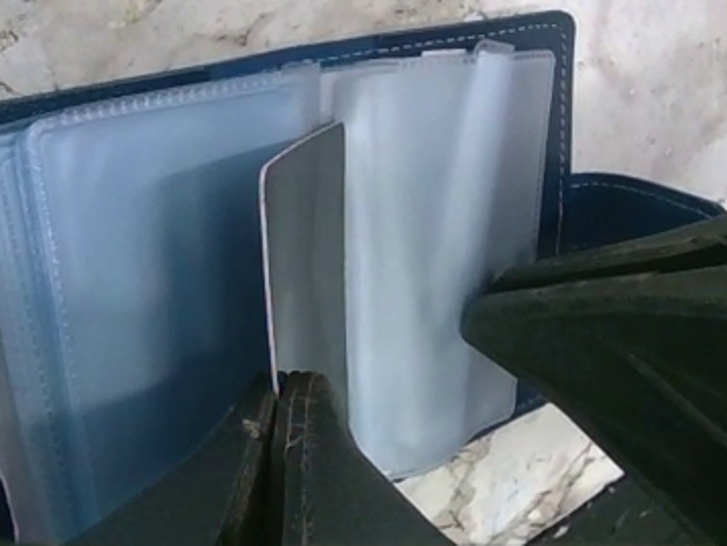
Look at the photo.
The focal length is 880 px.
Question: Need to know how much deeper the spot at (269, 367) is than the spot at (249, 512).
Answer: about 2.4 inches

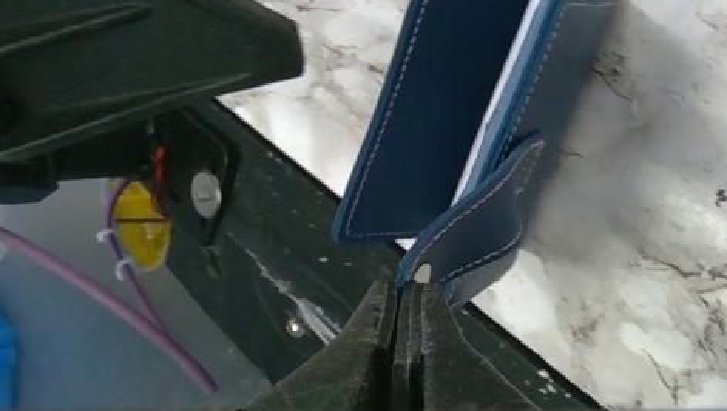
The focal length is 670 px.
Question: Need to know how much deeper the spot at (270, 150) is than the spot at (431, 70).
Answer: about 6.8 inches

